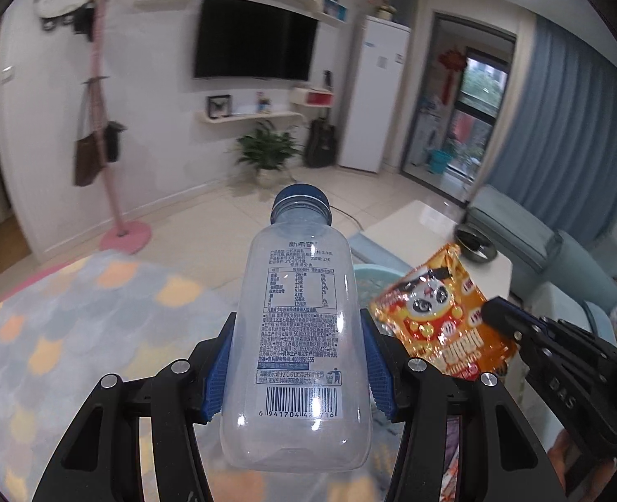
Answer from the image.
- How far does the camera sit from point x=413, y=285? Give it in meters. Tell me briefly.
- Point x=413, y=285 sits 0.19 m from the camera.
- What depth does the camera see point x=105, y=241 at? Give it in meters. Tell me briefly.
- The camera's distance to point x=105, y=241 comes out to 1.23 m.
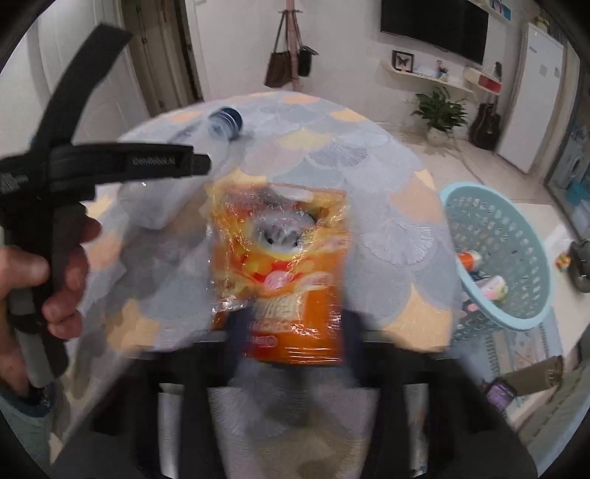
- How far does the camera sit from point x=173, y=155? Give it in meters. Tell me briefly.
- Point x=173, y=155 sits 0.11 m from the camera.
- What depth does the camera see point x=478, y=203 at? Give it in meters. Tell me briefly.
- The camera's distance to point x=478, y=203 comes out to 0.32 m.
